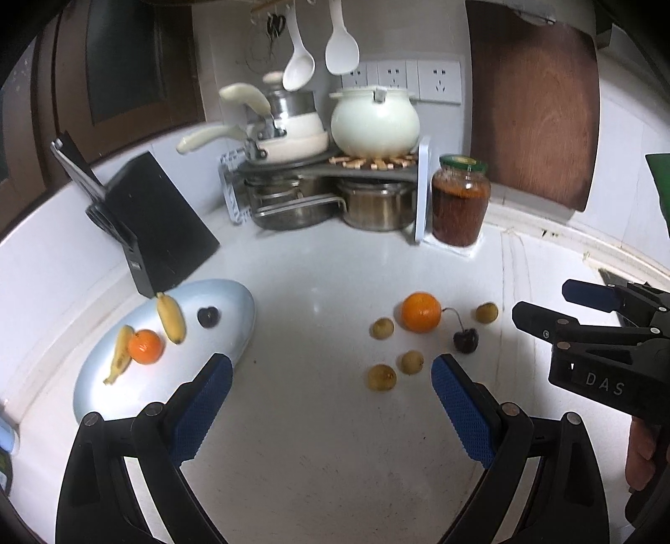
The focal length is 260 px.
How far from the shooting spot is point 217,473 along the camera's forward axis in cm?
16.7

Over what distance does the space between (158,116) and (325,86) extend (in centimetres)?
38.5

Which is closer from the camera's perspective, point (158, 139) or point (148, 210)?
point (148, 210)

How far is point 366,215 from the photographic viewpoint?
445 mm

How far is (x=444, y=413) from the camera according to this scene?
0.20m

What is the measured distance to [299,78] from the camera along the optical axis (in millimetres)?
347

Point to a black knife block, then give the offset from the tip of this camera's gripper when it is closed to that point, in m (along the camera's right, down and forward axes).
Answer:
(154, 226), offset (-0.274, -0.125, 0.192)

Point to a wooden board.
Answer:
(535, 109)

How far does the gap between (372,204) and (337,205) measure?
0.367ft

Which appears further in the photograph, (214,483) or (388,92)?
(388,92)

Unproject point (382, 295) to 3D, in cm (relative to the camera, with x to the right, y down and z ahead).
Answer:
(6.5, 1.4, 33.4)

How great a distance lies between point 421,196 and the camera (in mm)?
349

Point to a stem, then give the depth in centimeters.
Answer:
[458, 317], 28.8 centimeters

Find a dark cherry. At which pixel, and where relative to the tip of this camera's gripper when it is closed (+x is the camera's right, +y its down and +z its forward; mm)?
(207, 316), offset (-156, 6, 165)

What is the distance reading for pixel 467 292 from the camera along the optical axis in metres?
0.32

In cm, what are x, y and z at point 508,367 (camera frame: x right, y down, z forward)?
(19.2, 9.0, 22.2)

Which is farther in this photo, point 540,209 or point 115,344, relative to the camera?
point 540,209

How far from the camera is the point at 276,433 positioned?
202 mm

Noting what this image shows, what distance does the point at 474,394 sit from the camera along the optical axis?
7.5 centimetres

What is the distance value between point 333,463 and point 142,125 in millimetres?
654

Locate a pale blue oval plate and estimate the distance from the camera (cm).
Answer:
(235, 301), 32.7 cm

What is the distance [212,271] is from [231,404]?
264 millimetres
